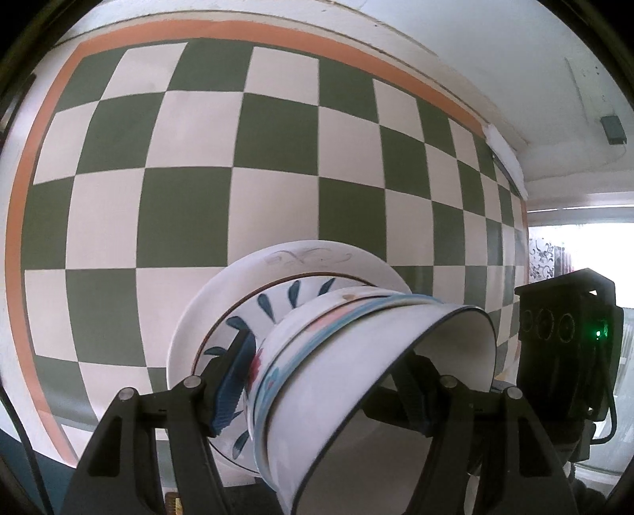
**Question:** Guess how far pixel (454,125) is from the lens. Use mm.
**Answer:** Approx. 290 millimetres

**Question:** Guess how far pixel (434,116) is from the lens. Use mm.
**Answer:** Approx. 268 millimetres

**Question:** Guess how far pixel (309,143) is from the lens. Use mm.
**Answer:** Approx. 194 millimetres

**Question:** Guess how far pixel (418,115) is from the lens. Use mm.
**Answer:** Approx. 254 millimetres

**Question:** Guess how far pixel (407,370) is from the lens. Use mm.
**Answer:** Approx. 79 millimetres

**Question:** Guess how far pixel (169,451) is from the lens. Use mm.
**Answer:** Approx. 142 millimetres

